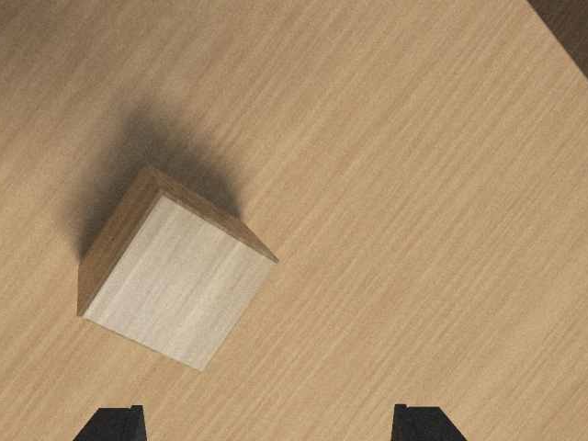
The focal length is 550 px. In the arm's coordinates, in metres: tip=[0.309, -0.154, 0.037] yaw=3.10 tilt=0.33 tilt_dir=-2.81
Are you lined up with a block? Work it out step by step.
Block: pixel (171, 271)
Spot straight below the gripper: (201, 292)
Offset right in the picture ≈ -0.009 m
Offset up in the picture ≈ 0.009 m
Picture right, in the arm's axes = (cos(yaw), sin(yaw)) = (cos(3.10), sin(3.10)) = (-0.999, 0.042)
Picture up, in the arm's axes = (-sin(yaw), cos(yaw)) = (-0.042, -0.999)
Move = offset right × picture right + offset up × picture up = -0.009 × (-0.999, 0.042) + 0.009 × (-0.042, -0.999) = (0.009, -0.009) m
New position = tip + move = (0.309, -0.154) + (0.009, -0.009) = (0.318, -0.163) m
Distance to move = √(0.009² + (-0.009)²) = 0.013 m
Lined up (within 0.02 m)? 0.013 < 0.02, so yes
